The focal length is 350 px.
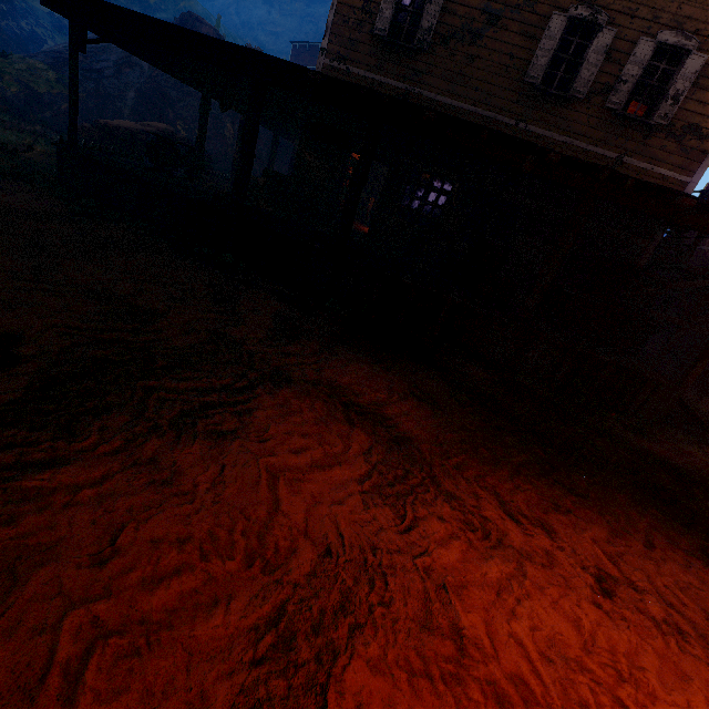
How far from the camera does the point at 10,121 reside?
13641 mm

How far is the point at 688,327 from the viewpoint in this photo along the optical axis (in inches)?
394

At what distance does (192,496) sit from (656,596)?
3873 mm

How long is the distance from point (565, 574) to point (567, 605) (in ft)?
1.08

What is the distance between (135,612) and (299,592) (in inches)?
33.1

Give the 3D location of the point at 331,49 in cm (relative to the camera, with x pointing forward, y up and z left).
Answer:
(948, 817, 61)

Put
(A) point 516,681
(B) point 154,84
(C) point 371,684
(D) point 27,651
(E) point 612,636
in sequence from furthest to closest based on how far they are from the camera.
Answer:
(B) point 154,84, (E) point 612,636, (A) point 516,681, (C) point 371,684, (D) point 27,651

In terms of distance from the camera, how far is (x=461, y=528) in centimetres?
297

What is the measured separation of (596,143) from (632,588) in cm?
994

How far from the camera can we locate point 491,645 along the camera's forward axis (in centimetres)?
219

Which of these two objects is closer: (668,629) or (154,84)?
(668,629)

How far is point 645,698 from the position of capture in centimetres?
221

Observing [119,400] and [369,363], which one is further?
[369,363]

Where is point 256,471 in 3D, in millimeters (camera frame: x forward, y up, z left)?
(2785, -918, 770)

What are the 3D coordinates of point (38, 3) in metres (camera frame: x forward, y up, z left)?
(39.22, 38.79, 34.99)

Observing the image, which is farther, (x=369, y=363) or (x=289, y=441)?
(x=369, y=363)

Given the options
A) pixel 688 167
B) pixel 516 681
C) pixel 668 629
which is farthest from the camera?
pixel 688 167

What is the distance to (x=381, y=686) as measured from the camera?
181 centimetres

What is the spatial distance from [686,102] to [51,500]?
13.0 m

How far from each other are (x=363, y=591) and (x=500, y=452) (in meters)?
2.69

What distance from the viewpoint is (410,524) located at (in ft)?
9.30

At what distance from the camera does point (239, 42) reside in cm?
5959

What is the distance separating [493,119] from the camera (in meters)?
9.12
